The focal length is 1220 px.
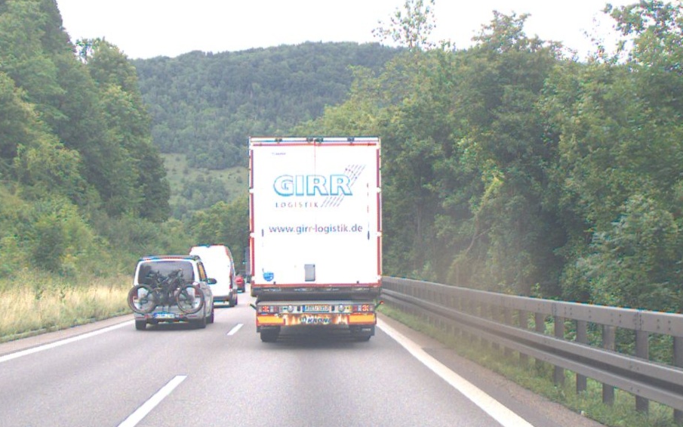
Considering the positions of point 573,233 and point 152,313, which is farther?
point 573,233

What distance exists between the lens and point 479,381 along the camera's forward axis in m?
17.2

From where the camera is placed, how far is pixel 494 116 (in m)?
43.5

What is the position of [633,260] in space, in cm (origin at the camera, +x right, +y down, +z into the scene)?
(702, 107, 2929)

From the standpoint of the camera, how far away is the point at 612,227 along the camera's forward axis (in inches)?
1300

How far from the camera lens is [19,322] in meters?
29.4

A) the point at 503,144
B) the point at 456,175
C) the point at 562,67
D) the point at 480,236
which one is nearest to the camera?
the point at 503,144

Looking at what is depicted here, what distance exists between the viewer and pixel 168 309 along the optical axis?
31411mm

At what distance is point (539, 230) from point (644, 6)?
28.3 ft

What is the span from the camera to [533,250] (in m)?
43.8

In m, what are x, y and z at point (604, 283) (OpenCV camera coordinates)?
(7.03, 1.76, 32.51)

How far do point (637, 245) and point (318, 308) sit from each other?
1308 centimetres

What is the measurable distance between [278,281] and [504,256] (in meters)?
27.8

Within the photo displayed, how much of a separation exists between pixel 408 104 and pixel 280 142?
150 ft

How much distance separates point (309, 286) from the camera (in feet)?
75.2

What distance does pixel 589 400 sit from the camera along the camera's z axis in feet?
47.4

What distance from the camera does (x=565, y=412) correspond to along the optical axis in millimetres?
13432

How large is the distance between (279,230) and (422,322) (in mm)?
8719

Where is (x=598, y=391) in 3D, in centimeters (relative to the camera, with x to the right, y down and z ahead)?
(313, 206, 1475)

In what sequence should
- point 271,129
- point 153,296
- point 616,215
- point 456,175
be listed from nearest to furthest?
point 271,129 < point 153,296 < point 616,215 < point 456,175

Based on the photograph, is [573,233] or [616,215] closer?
[616,215]

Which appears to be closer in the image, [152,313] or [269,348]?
[269,348]

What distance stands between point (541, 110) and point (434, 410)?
97.0 feet
